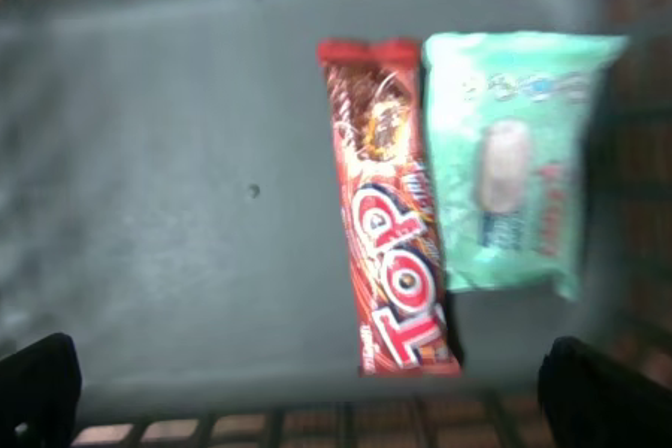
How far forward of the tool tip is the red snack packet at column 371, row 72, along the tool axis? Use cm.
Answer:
17.0 cm.
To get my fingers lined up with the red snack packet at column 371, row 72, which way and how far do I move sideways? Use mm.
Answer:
Right by 32 mm.
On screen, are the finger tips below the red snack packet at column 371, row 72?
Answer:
Yes.
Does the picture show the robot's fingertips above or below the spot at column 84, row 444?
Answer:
Above.
